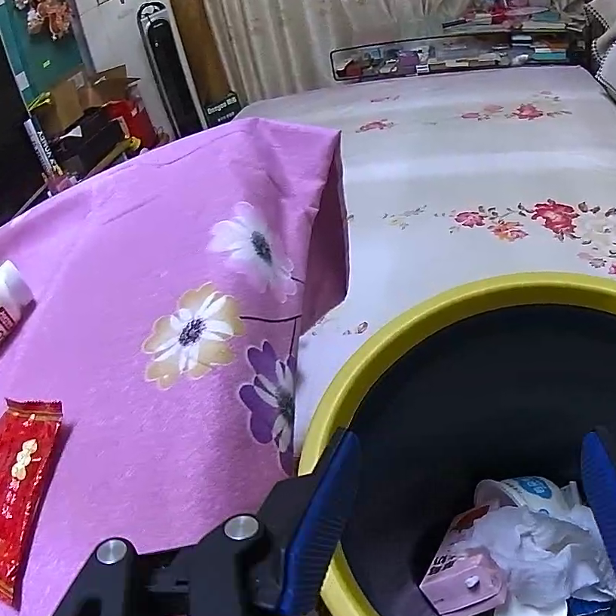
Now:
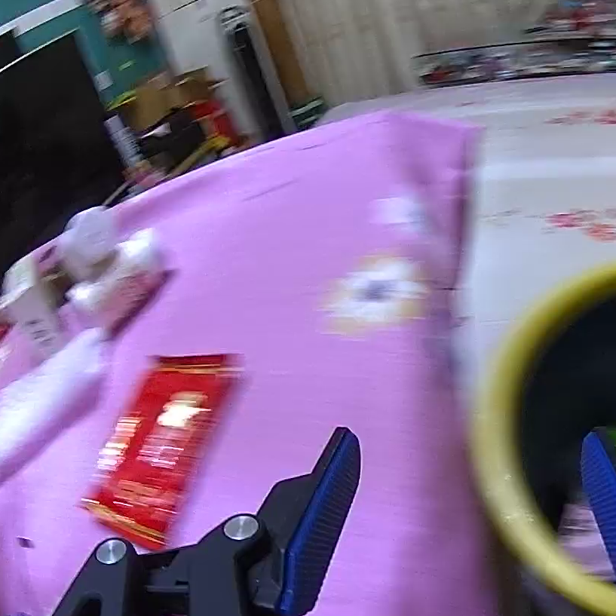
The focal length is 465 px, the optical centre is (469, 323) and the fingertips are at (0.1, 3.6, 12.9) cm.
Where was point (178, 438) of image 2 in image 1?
[17, 488]
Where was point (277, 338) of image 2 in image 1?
[101, 384]
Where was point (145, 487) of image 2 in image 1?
out of view
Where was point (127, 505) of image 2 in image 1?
out of view
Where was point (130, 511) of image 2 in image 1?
out of view
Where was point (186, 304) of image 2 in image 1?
[36, 342]
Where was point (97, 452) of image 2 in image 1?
out of view
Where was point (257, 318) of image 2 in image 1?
[89, 361]
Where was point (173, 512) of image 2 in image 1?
[14, 565]
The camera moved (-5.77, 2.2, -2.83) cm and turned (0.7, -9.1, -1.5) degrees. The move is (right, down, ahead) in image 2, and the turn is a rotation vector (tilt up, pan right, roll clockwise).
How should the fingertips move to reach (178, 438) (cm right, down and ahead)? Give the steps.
Match in image 1: (17, 488)
Lens distortion: too large to triangulate
Depth by eye ≈ 20.2 cm
Right of the camera ≈ -15.2 cm
Down from the camera ≈ 6.0 cm
From the fingertips = (right, down, depth) - fingertips = (-15.2, 6.0, 20.2) - (0.1, 3.6, 12.9) = (-15.3, 2.4, 7.3) cm
If I closed now, would that point be between the fingertips? no
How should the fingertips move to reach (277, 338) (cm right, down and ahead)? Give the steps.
Match in image 1: (101, 384)
Lens distortion: too large to triangulate
Depth by eye ≈ 24.5 cm
Right of the camera ≈ -10.8 cm
Down from the camera ≈ 0.8 cm
From the fingertips = (right, down, depth) - fingertips = (-10.8, 0.8, 24.5) - (0.1, 3.6, 12.9) = (-10.9, -2.8, 11.6) cm
If I closed now, would that point be between the fingertips? no
